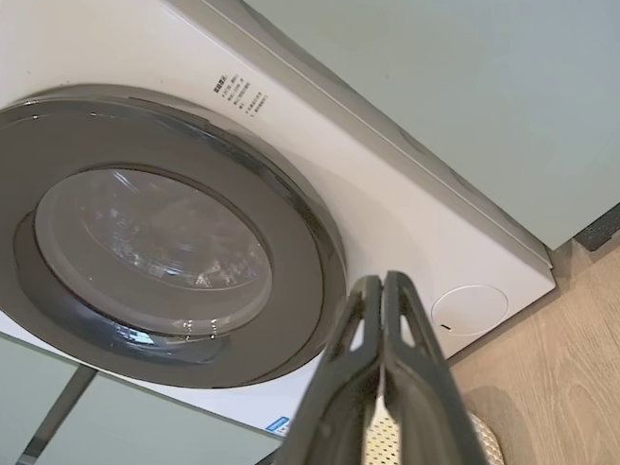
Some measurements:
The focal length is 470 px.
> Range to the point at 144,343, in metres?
0.777 meters
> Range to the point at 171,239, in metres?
0.664 meters
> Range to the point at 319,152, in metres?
0.524 meters
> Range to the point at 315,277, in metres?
0.602 meters
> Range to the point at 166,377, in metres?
0.791 meters
